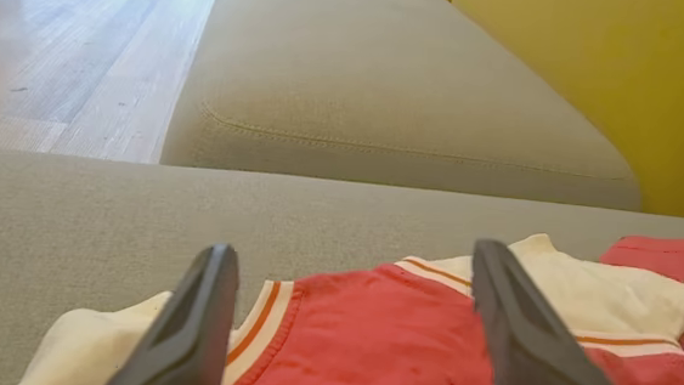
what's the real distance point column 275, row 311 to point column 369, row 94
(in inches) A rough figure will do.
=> 17
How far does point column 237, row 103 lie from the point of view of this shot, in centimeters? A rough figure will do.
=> 62
